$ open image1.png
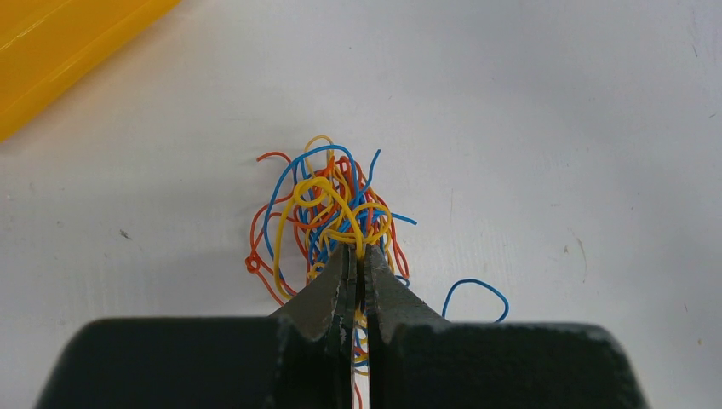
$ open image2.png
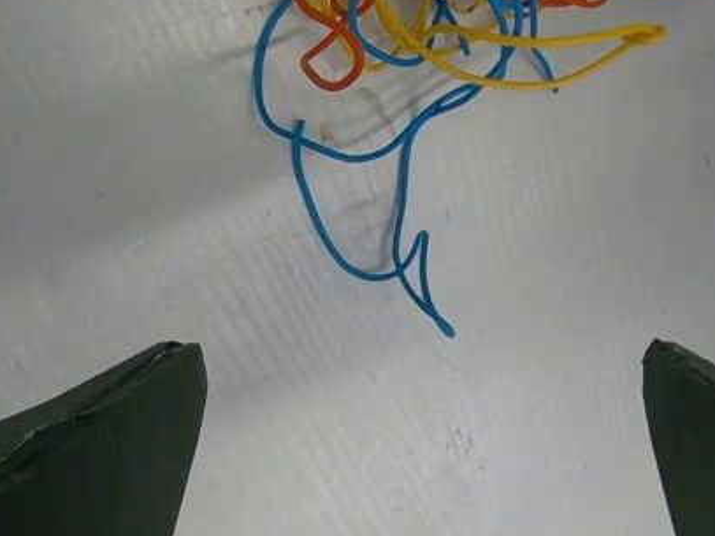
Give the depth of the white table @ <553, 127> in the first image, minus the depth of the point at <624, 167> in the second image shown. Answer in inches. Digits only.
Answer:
2.5
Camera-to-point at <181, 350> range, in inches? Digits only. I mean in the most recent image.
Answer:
5.6
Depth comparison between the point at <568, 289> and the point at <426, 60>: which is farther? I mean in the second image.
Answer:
point at <568, 289>
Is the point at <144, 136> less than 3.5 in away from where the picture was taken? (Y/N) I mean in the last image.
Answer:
N
